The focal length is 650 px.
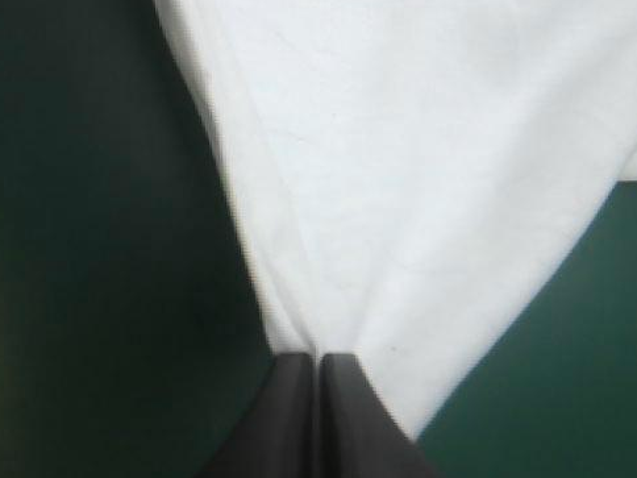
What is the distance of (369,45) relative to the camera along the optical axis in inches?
8.31

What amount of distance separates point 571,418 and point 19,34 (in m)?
0.227

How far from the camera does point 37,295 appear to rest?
8.06 inches

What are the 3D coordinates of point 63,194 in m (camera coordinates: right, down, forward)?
(-0.080, -0.014, 0.205)

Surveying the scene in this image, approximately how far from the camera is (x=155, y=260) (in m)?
0.211

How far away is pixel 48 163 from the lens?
20.4 cm

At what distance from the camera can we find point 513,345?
0.234 metres

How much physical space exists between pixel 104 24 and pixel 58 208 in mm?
60

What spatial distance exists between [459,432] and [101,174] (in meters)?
0.150

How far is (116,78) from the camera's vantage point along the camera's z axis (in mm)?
211

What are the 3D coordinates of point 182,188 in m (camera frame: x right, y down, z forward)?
(-0.044, -0.016, 0.212)

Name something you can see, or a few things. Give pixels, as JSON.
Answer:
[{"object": "T-shirt", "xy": [452, 144]}]

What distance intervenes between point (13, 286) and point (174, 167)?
0.061m

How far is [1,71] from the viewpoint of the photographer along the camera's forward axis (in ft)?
0.659

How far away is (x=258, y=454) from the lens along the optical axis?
8.2 centimetres
